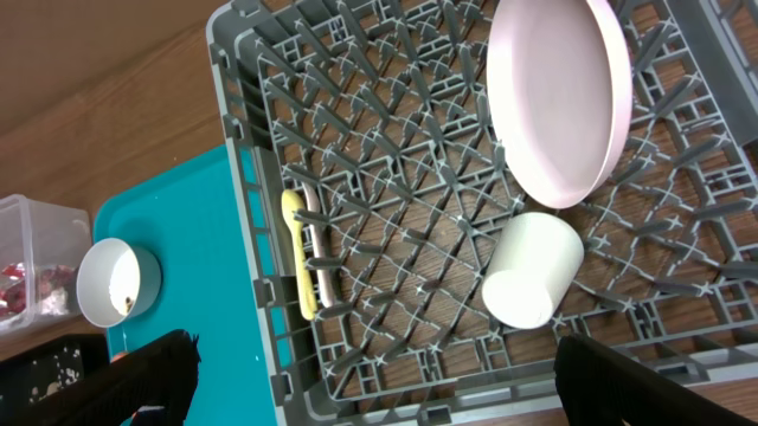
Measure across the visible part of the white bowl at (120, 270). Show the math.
Physical span ~ 11.5 cm
Edges: (79, 271), (154, 300)
Span in the image = sqrt((154 - 79)**2 + (300 - 271)**2) = 80 px
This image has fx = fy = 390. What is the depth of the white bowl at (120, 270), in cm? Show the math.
Distance from the camera = focal length * physical span / span in the image = 390 * 11.5 / 80 = 56.1 cm
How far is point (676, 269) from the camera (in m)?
0.357
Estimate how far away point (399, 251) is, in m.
0.444
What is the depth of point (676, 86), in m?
0.321
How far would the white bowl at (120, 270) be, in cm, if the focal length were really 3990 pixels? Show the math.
Distance from the camera = focal length * physical span / span in the image = 3990 * 11.5 / 80 = 573.6 cm
